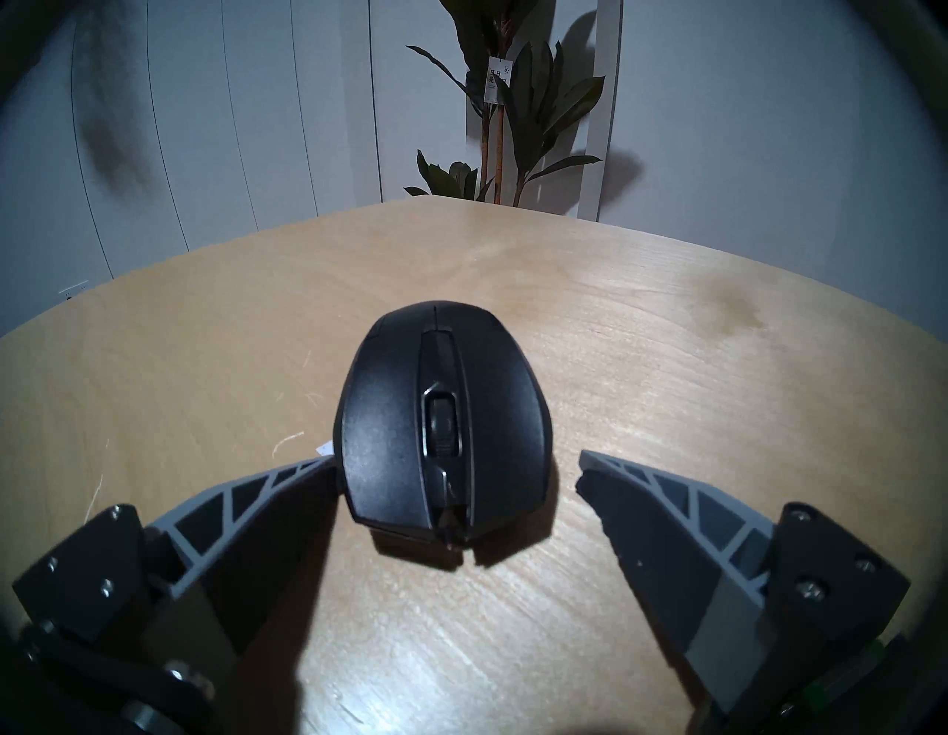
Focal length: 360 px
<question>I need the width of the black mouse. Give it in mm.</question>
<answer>62 millimeters.</answer>
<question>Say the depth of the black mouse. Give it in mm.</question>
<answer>96 millimeters.</answer>
